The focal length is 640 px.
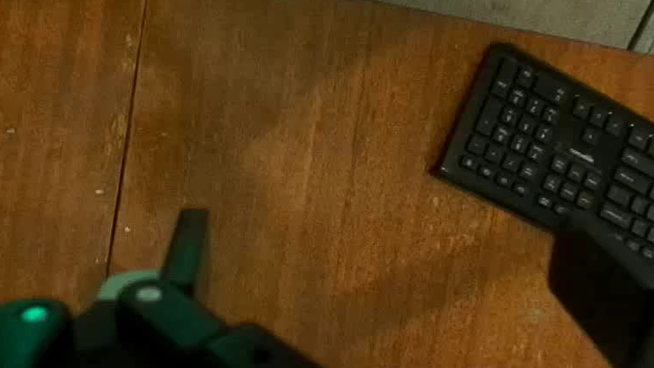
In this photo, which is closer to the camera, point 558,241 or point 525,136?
point 558,241

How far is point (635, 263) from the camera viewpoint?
0.137 m

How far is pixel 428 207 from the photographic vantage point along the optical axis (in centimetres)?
60.6

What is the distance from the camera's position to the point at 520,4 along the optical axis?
1.479 m

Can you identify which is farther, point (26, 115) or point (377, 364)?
point (377, 364)

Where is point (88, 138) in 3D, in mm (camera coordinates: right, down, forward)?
(-201, -38, 519)

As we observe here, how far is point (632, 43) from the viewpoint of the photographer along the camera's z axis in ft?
5.070

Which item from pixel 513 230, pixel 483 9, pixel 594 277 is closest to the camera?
pixel 594 277

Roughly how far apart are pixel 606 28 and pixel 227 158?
1268mm

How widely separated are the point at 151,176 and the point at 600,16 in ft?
4.313

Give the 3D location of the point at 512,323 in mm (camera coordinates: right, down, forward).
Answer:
(176, 134, 640)

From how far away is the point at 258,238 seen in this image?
0.566 metres

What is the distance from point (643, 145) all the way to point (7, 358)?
25.66 inches

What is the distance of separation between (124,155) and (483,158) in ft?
1.046

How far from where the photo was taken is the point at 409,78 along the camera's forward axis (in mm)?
589

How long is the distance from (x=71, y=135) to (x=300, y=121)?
0.647 feet

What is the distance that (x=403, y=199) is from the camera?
0.599 metres

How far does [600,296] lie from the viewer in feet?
0.476

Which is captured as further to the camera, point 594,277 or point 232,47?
point 232,47

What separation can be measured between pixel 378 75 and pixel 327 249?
0.540ft

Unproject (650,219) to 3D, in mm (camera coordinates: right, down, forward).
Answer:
(305, 33, 646)

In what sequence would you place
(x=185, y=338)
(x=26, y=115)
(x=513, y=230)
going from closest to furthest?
(x=185, y=338) → (x=26, y=115) → (x=513, y=230)

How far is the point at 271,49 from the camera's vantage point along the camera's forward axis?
553 mm
